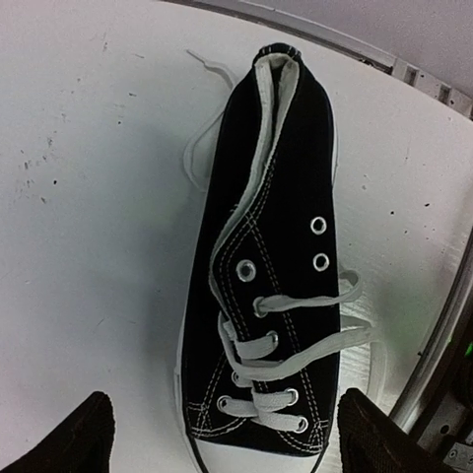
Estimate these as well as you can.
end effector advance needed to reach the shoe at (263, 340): 1.9 inches.
